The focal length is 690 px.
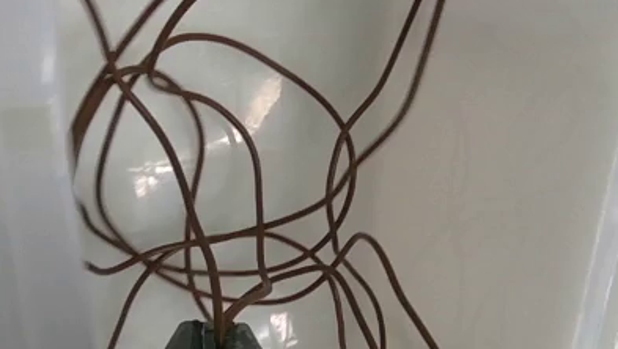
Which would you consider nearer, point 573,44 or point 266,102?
point 573,44

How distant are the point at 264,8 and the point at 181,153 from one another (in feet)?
0.140

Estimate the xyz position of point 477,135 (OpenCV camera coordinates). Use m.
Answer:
(0.039, -0.008, 0.167)

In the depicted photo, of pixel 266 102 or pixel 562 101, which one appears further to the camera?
pixel 266 102

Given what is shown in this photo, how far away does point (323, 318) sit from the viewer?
21.1 cm

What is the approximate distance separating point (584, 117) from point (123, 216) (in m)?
0.111

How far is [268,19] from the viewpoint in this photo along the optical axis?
0.179 meters

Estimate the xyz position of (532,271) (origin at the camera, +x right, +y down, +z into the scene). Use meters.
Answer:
(0.050, 0.022, 0.158)

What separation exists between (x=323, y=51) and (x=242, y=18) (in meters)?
0.024

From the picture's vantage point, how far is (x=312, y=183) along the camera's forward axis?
19.7 centimetres

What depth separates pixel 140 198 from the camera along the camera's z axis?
17.7 centimetres

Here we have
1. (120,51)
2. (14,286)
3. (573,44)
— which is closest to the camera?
(14,286)

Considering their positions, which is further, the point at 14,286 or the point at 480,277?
the point at 480,277

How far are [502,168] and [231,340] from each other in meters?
0.077

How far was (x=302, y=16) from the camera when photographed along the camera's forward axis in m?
0.183

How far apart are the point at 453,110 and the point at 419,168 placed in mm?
20

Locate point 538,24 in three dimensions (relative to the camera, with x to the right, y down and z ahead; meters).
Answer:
(0.046, -0.030, 0.148)

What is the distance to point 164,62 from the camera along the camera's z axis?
0.561 feet

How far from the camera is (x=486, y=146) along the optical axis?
0.540ft

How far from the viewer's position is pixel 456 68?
0.170 m

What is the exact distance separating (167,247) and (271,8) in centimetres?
6.9

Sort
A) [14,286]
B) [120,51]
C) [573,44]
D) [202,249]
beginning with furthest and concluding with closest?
1. [202,249]
2. [120,51]
3. [573,44]
4. [14,286]

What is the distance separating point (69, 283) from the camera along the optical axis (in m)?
0.100
